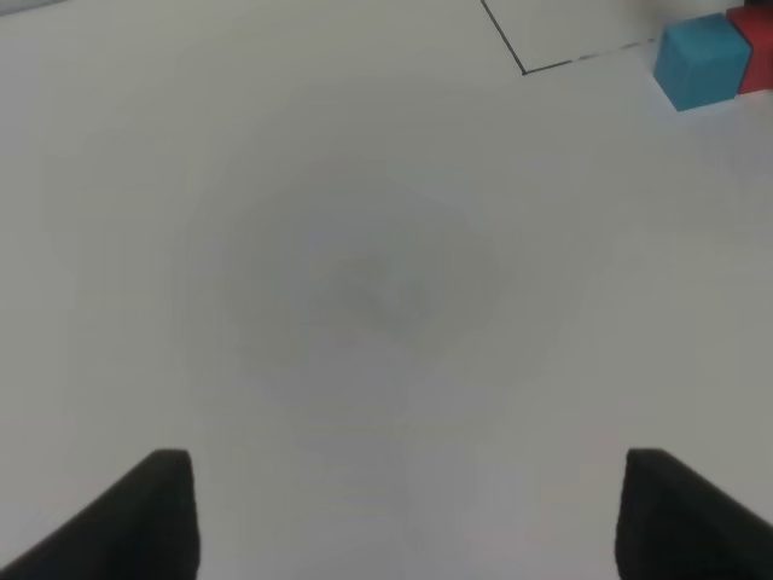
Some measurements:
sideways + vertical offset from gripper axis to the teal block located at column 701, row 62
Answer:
17.4 centimeters right and 3.2 centimeters up
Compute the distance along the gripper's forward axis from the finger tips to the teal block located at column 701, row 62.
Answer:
33.8 centimeters
